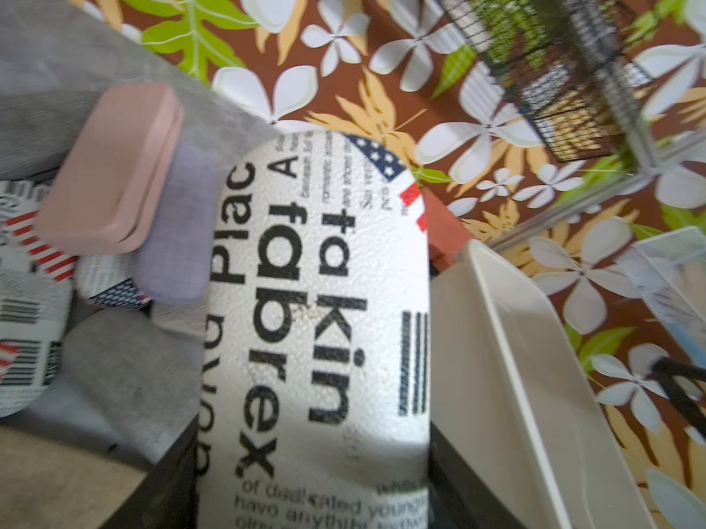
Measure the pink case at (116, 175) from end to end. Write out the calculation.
Real size ≈ 16.2 cm
Edges: (77, 254), (162, 84)
Size in the image = √((162 − 77)² + (254 − 84)²) = 190 px
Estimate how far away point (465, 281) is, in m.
0.330
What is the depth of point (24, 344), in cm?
18.9
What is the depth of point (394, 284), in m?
0.072
